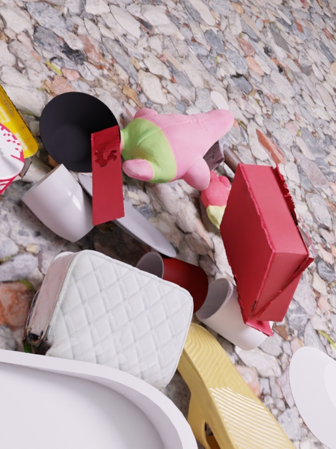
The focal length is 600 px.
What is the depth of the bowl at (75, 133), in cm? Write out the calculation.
Opposite edges: (94, 96), (57, 162)
Actual size ≈ 11.1 cm
Apparent size = √((94 − 57)² + (162 − 96)²) = 76 px
Distance from the camera = focal length × actual size / apparent size = 600 × 11.1 / 76 = 87.6 cm
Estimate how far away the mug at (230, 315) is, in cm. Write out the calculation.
Opposite edges: (208, 283), (265, 340)
Actual size ≈ 12.3 cm
Apparent size = √((265 − 208)² + (340 − 283)²) = 81 px
Distance from the camera = focal length × actual size / apparent size = 600 × 12.3 / 81 = 91.1 cm
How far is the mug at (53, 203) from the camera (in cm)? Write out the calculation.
Opposite edges: (40, 179), (88, 232)
Actual size ≈ 9.7 cm
Apparent size = √((88 − 40)² + (232 − 179)²) = 72 px
Distance from the camera = focal length × actual size / apparent size = 600 × 9.7 / 72 = 80.8 cm
